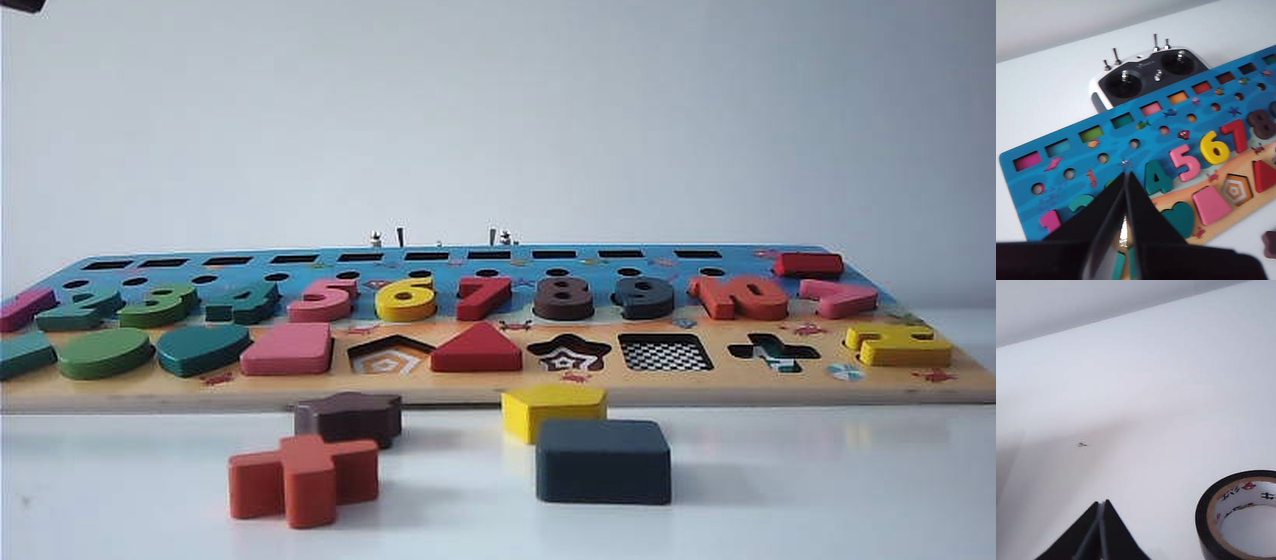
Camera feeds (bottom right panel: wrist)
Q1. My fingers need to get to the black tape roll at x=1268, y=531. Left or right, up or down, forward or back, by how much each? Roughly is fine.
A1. The move is 82 mm to the right, 30 mm down and 26 mm forward.

